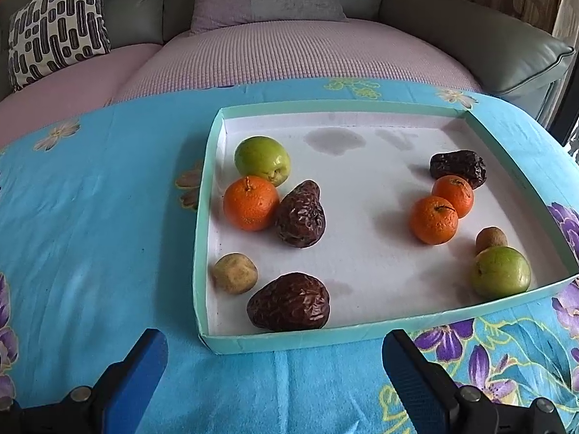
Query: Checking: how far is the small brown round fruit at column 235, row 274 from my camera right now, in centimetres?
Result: Looks like 17.0 centimetres.
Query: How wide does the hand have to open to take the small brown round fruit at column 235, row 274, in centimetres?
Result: About 2.5 centimetres.
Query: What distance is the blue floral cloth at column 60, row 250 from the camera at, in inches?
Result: Approximately 8.4 inches.
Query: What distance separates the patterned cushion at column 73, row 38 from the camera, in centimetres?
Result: Depth: 54.3 centimetres.
